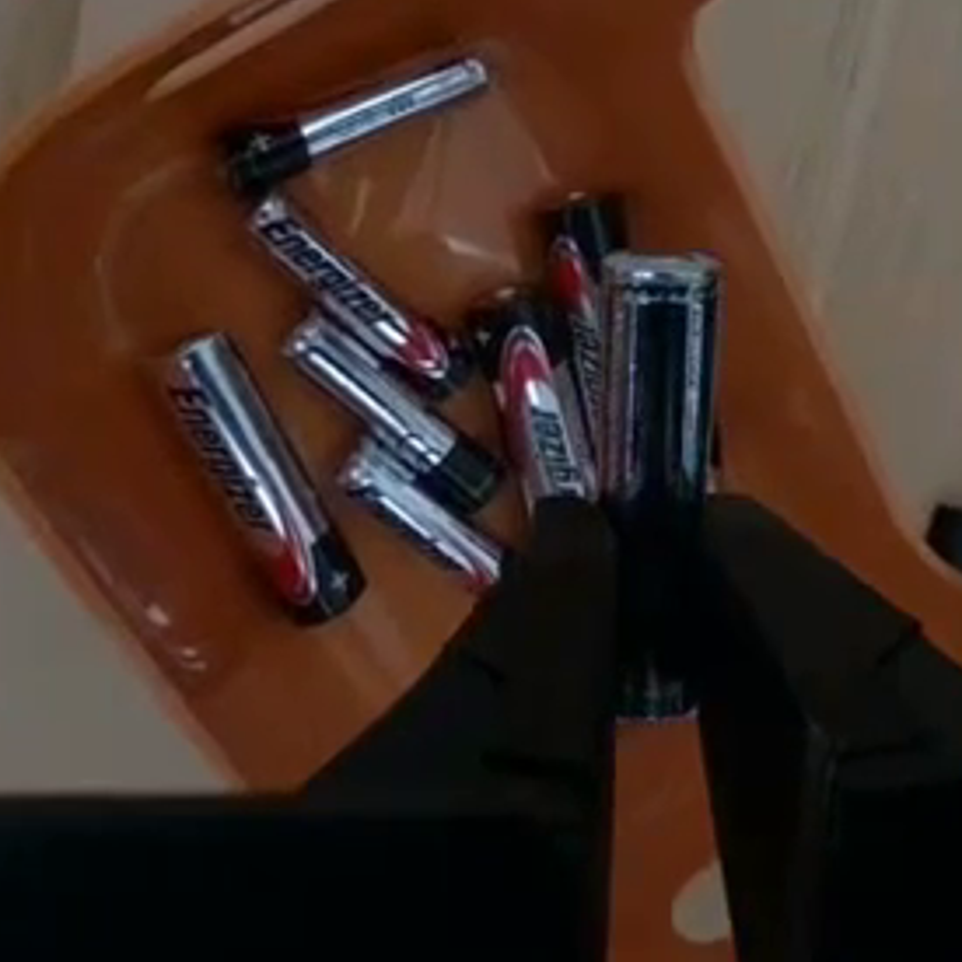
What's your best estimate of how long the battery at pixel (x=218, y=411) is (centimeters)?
Roughly 4.8 centimetres.
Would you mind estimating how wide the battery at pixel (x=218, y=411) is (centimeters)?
Roughly 1.3 centimetres.
